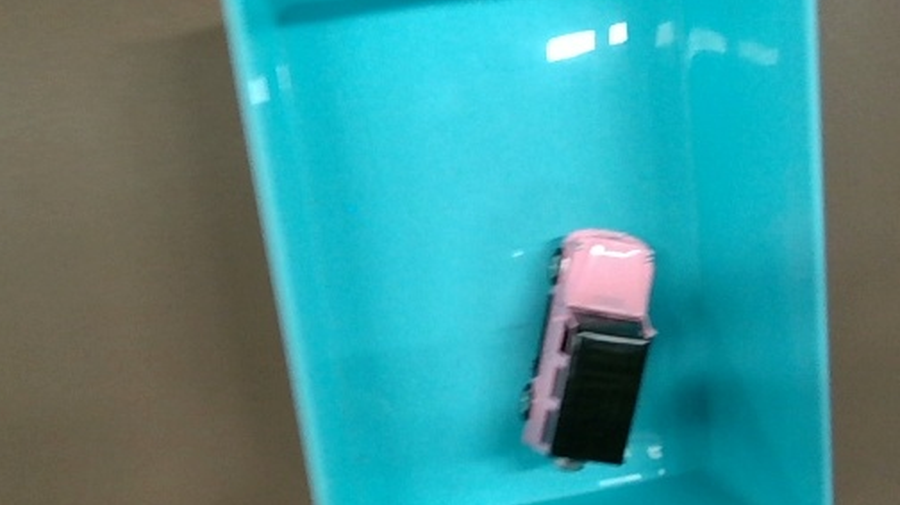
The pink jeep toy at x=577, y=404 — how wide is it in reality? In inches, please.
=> 2.0 in
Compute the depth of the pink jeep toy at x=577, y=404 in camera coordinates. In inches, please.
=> 13.3 in
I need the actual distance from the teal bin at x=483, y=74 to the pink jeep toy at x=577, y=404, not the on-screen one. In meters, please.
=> 0.168 m
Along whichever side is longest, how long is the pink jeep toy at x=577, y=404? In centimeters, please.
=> 12.0 cm
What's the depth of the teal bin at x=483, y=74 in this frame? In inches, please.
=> 13.3 in
